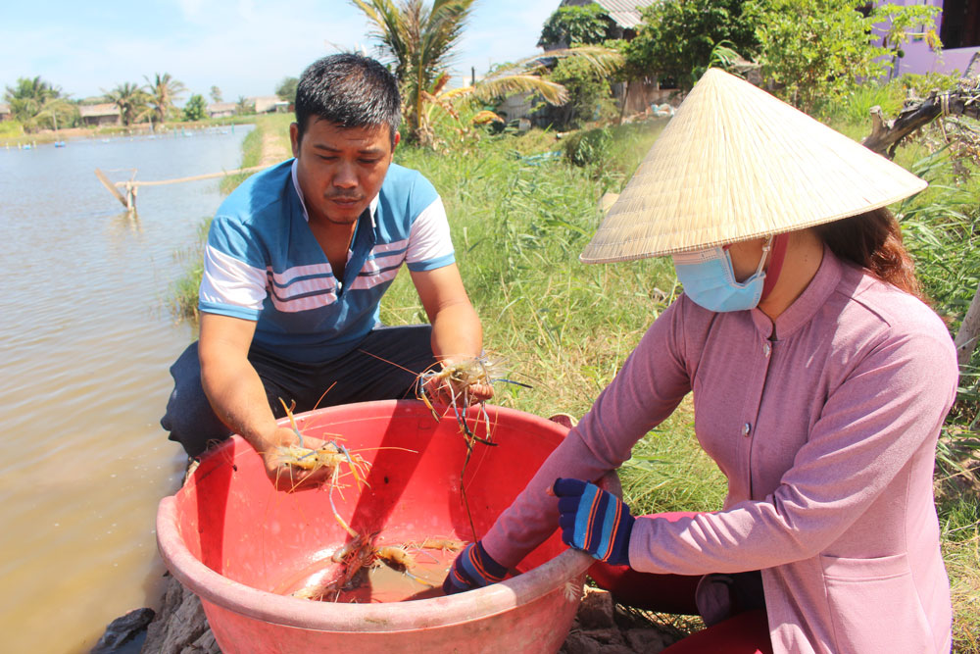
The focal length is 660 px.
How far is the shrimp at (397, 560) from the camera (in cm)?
223.8
